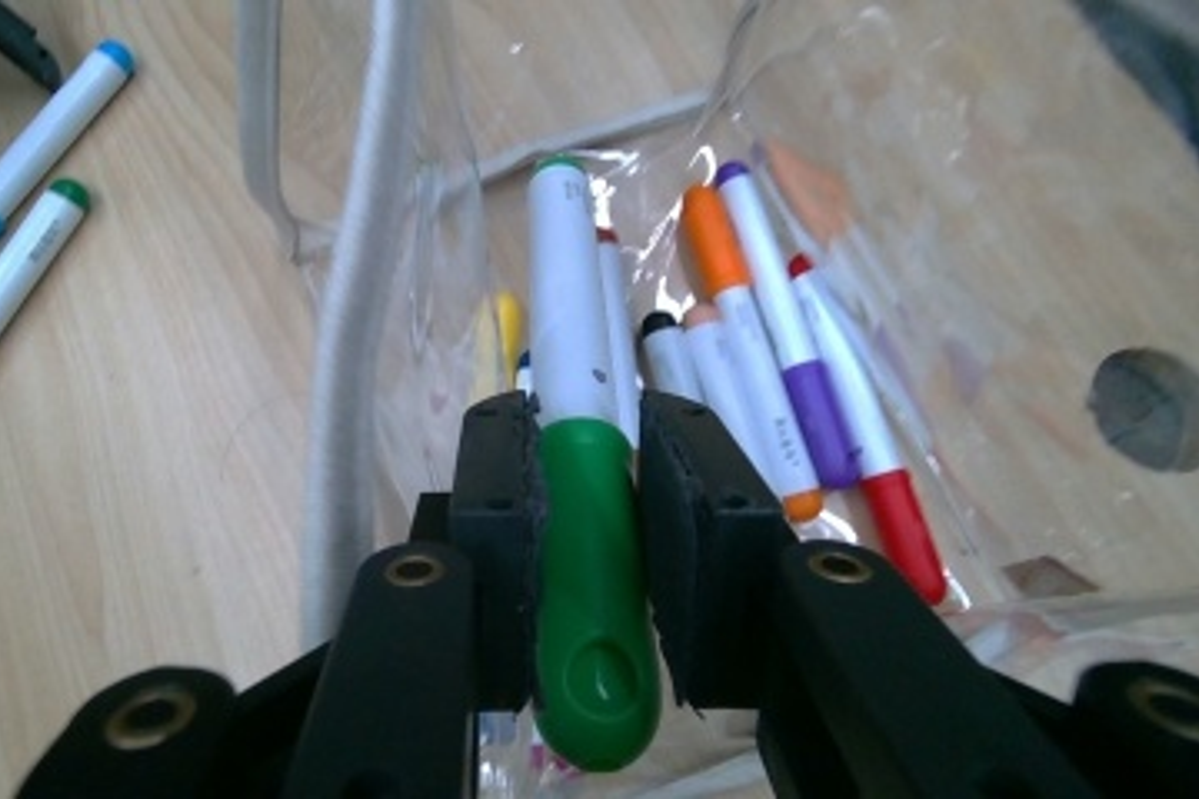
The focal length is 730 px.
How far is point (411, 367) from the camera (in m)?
0.274
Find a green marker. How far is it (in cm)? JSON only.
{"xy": [597, 670], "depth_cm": 8.6}
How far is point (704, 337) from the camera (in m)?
0.269
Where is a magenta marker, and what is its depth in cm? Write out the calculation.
Location: (797, 357)
Endpoints: (726, 163), (845, 484)
Span in the image = √((845 - 726)² + (484 - 163)²) = 342 px
Actual span ≈ 13.3 cm
Depth = focal length · actual span / span in the image = 730 · 13.3 / 342 = 28.4 cm
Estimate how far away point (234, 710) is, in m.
0.060
